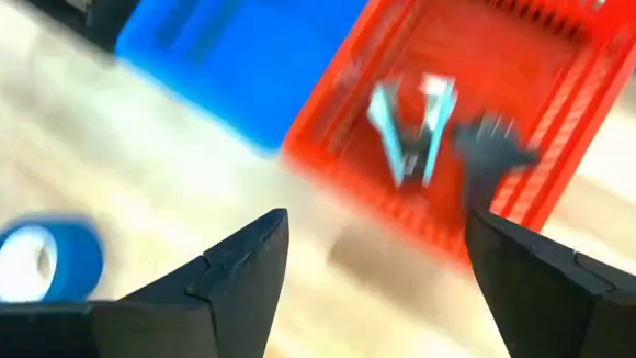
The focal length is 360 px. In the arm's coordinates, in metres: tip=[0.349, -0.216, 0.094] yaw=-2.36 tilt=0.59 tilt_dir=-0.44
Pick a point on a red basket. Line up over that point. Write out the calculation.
Red basket: pixel (533, 29)
Where the gripper would land: (396, 225)
Error right in the picture ≈ 0.077 m
Error up in the picture ≈ 0.112 m
Picture right, in the arm's axes = (cos(yaw), sin(yaw)) = (cos(-2.36), sin(-2.36)) = (-0.710, -0.704)
Picture up, in the arm's axes = (-sin(yaw), cos(yaw)) = (0.704, -0.710)
Move = error right × picture right + error up × picture up = 0.077 × (-0.710, -0.704) + 0.112 × (0.704, -0.710) = (0.024, -0.134) m
Goal = tip + move = (0.349, -0.216) + (0.024, -0.134) = (0.373, -0.350) m
Distance to move = √(0.024² + (-0.134)²) = 0.136 m
Lined up already (within 0.02 m)? 0.136 ≥ 0.02, so no
